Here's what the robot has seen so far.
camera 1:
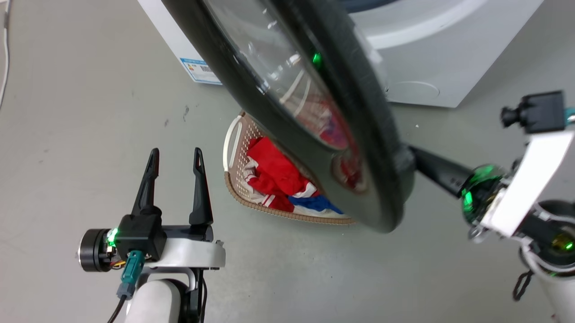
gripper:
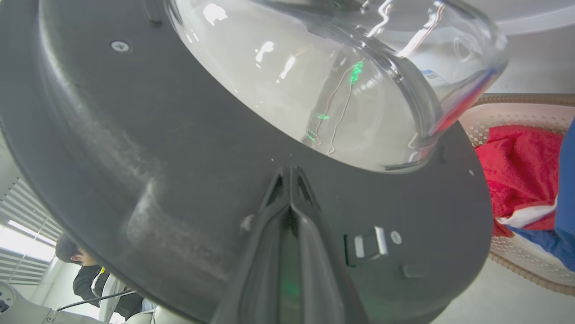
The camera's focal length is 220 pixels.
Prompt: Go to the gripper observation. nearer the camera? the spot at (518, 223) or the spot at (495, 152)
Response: spot at (518, 223)

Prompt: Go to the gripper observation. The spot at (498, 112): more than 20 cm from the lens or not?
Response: Yes.

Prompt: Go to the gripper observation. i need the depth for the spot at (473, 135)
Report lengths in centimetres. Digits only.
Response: 43.1

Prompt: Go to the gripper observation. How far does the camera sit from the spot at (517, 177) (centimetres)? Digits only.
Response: 33.9

